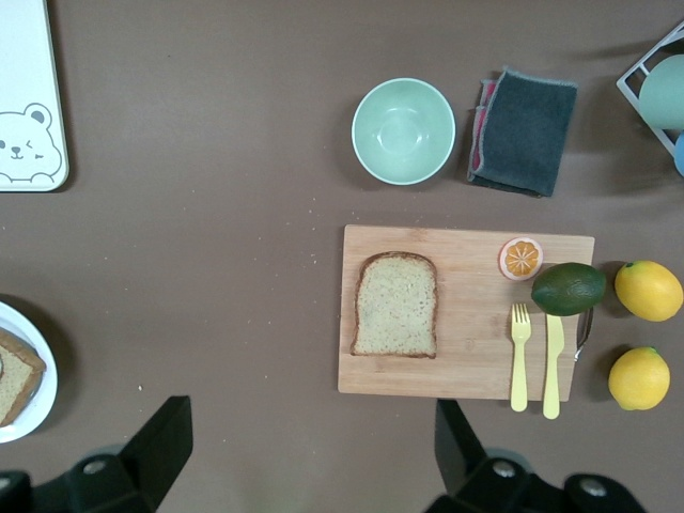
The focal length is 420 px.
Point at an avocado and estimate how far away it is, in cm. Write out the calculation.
Location: (566, 289)
Edge pixels: (569, 262), (569, 314)
Span in the image = 314 - 262 = 52 px
Actual span ~ 6.4 cm
Distance = focal length * actual span / span in the image = 420 * 6.4 / 52 = 51.7 cm
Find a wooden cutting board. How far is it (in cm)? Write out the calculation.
Location: (471, 368)
Edge pixels: (462, 398), (469, 231)
Span in the image = sqrt((469 - 462)**2 + (398 - 231)**2) = 167 px
Actual span ~ 23.7 cm
Distance = focal length * actual span / span in the image = 420 * 23.7 / 167 = 59.6 cm
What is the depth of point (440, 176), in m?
0.539
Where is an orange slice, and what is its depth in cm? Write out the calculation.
Location: (521, 255)
Edge pixels: (499, 259), (542, 259)
Span in the image = 542 - 499 = 43 px
Actual span ~ 5.6 cm
Distance = focal length * actual span / span in the image = 420 * 5.6 / 43 = 54.7 cm
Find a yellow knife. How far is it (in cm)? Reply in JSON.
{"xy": [554, 325], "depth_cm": 55.4}
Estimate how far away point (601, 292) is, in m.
0.490
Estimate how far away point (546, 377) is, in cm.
57.3
